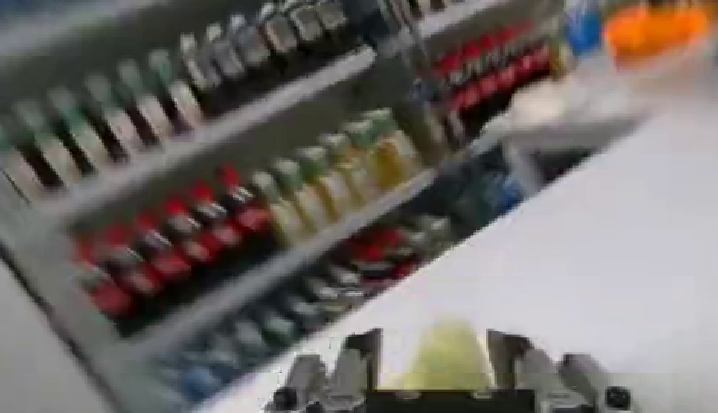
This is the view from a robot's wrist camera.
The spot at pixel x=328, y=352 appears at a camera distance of 52.1 centimetres.
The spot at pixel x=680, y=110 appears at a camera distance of 68.3 centimetres.
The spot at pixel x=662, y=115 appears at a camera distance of 69.7 centimetres.
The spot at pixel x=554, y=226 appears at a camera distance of 54.1 centimetres.
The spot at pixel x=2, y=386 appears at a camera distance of 162.5 centimetres.
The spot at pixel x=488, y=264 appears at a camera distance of 53.1 centimetres.
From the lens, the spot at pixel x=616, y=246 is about 43.9 centimetres away.
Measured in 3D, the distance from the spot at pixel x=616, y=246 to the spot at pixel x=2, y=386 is 185.1 centimetres.
